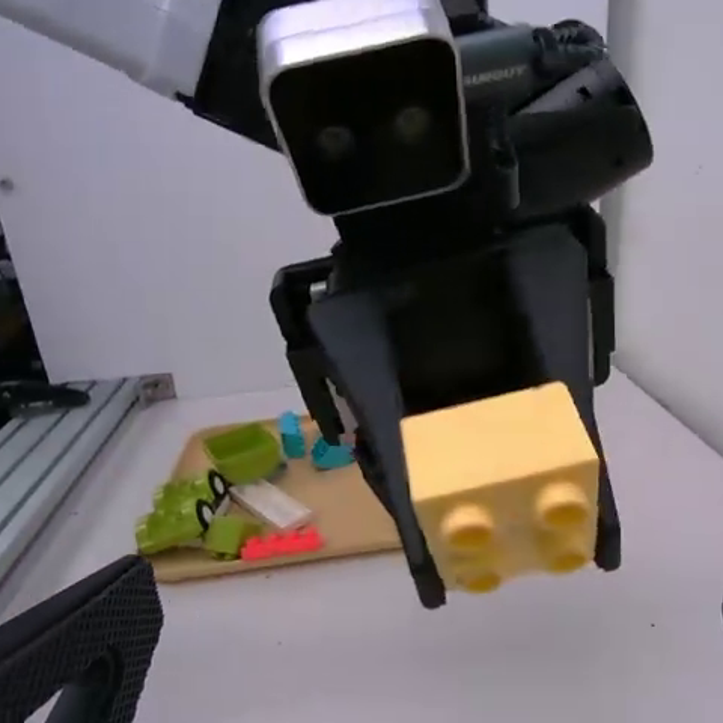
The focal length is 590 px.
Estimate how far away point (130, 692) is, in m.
0.09
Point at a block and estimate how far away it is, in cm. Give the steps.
Location: (508, 479)
Endpoints: (417, 512), (598, 468)
Size in pixels = sqrt((598 - 417)^2 + (512 - 468)^2) = 186 px
Actual size ≈ 3.2 cm
Distance = focal length * actual size / size in pixels = 590 * 3.2 / 186 = 10.2 cm
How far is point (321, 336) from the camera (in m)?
0.15
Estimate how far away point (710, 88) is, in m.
0.60
